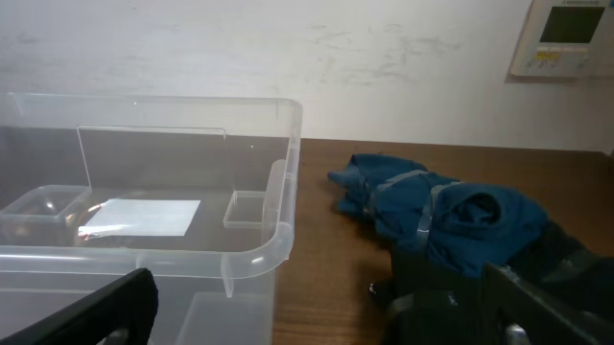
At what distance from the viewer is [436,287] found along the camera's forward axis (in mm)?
236

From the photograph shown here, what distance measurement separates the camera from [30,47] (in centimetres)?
57.2

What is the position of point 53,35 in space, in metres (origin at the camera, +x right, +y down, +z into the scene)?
(-0.456, -0.246, 0.560)

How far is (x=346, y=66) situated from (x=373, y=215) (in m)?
0.319

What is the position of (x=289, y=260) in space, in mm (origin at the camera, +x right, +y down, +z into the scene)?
(-16, 97, 340)

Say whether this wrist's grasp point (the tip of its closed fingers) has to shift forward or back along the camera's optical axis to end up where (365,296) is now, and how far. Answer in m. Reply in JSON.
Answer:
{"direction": "forward", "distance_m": 0.204}

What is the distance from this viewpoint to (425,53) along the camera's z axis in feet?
1.791

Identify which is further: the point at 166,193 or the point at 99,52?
the point at 99,52

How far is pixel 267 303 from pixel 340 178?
196mm

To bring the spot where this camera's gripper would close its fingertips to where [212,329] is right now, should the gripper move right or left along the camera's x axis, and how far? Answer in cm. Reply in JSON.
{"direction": "left", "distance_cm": 7.8}

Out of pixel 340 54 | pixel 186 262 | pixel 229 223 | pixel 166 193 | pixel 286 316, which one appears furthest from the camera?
pixel 340 54

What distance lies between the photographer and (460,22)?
519mm

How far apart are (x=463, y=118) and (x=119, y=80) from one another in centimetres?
66.8

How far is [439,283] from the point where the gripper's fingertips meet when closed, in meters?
0.185

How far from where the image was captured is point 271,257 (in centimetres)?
16.3

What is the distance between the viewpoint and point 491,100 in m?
0.580

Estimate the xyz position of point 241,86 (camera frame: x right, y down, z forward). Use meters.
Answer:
(-0.119, -0.160, 0.589)

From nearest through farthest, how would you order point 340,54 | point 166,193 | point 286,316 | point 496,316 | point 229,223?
point 496,316
point 286,316
point 229,223
point 166,193
point 340,54

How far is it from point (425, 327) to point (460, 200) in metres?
0.131

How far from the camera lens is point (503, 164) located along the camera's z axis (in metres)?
0.557

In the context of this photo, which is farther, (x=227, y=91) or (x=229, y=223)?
(x=227, y=91)

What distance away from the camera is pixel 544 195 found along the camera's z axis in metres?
0.468

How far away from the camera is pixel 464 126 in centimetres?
60.7

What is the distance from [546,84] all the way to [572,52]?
0.060 meters

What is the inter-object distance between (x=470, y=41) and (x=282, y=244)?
0.541 meters

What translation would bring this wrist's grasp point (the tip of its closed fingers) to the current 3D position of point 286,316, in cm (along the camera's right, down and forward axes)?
(-1.6, 9.5, 18.2)

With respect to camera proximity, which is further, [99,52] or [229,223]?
[99,52]
